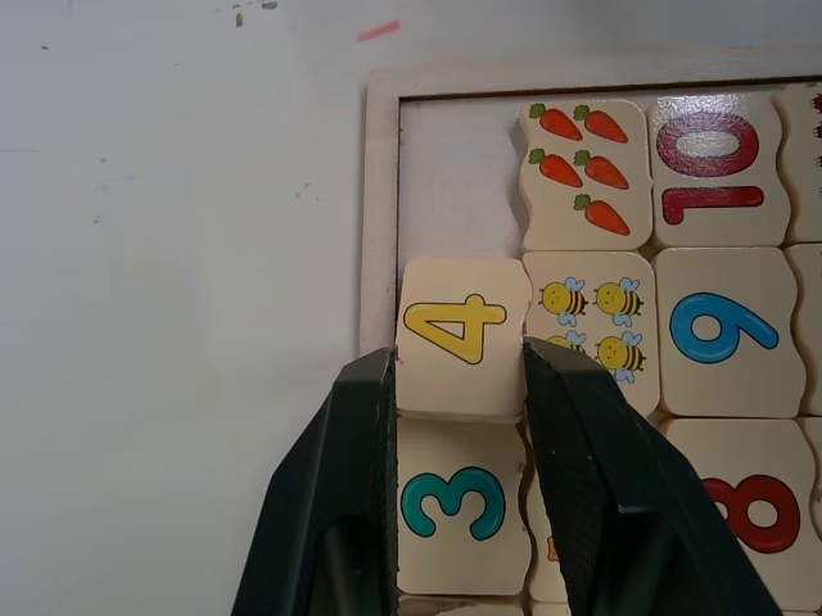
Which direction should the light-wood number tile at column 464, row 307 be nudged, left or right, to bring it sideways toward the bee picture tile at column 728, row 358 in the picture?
Right
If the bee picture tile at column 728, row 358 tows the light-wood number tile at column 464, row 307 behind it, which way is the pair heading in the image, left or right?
Right
